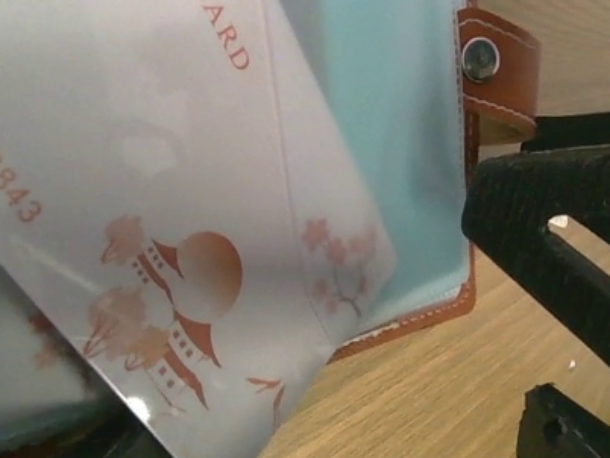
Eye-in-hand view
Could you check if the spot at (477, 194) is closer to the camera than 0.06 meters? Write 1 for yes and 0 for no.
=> 0
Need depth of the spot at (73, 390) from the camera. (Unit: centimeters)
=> 8 centimeters.
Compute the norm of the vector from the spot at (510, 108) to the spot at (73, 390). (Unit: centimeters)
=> 11 centimeters.
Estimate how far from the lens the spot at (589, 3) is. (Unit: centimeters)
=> 19 centimeters.
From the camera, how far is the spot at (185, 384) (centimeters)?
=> 8 centimeters.
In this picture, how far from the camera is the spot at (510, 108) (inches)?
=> 5 inches.
